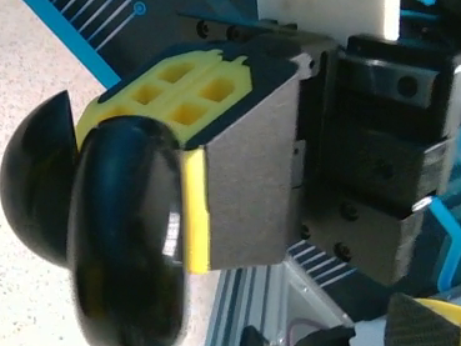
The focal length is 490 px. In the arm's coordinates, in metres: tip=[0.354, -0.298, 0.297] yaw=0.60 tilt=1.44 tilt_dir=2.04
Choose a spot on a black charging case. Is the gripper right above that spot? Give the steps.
Black charging case: pixel (128, 245)
Where the gripper would land: (155, 338)
Error right in the image: about -0.015 m
Error up in the image: about 0.010 m
Image right, in the arm's axes = (cos(yaw), sin(yaw)) = (cos(0.60), sin(0.60)) = (0.825, 0.565)
Image up, in the arm's axes = (-sin(yaw), cos(yaw)) = (-0.565, 0.825)
Move = error right * image right + error up * image up = -0.015 * (0.825, 0.565) + 0.010 * (-0.565, 0.825) = (-0.018, 0.000) m
Goal = tip + move = (0.354, -0.298) + (-0.018, 0.000) = (0.336, -0.298) m
Length of the move = sqrt((-0.018)^2 + 0.000^2) = 0.018 m
Lined up (within 0.02 m)? 0.018 < 0.02, so yes
